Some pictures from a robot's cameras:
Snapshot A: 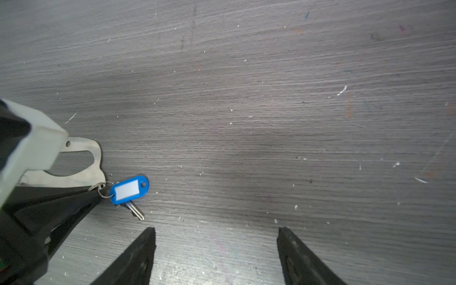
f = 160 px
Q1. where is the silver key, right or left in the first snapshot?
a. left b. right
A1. a

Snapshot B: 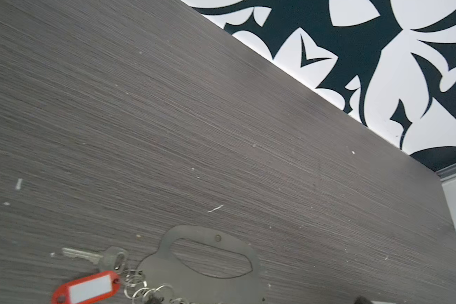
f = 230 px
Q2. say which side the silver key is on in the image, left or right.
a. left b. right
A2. a

